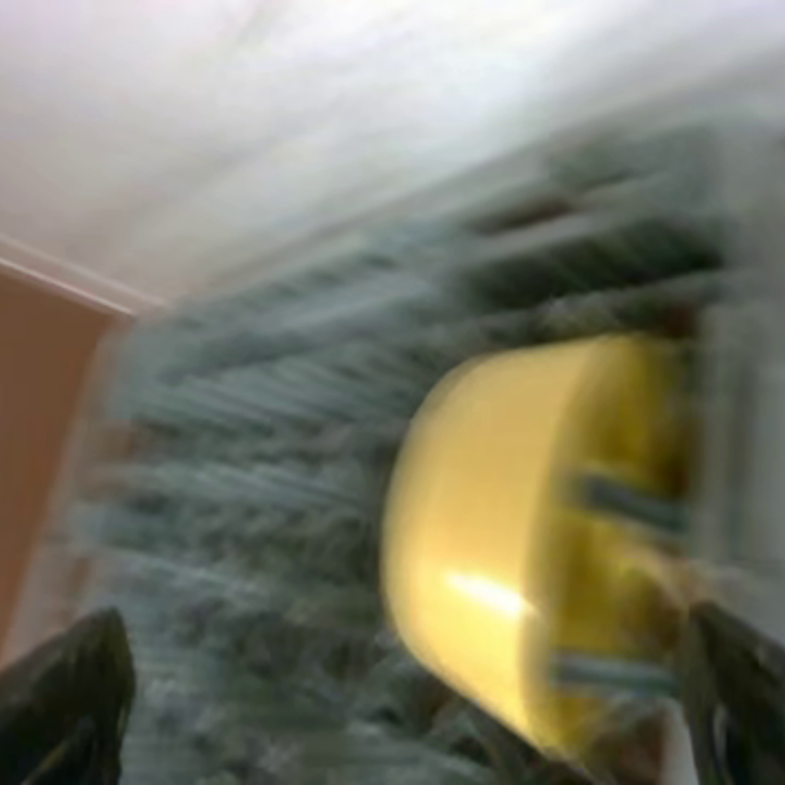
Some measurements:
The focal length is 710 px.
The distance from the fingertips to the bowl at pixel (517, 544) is 3.0 inches.
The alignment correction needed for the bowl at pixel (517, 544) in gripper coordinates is 1.0 inches to the right and 1.3 inches down.
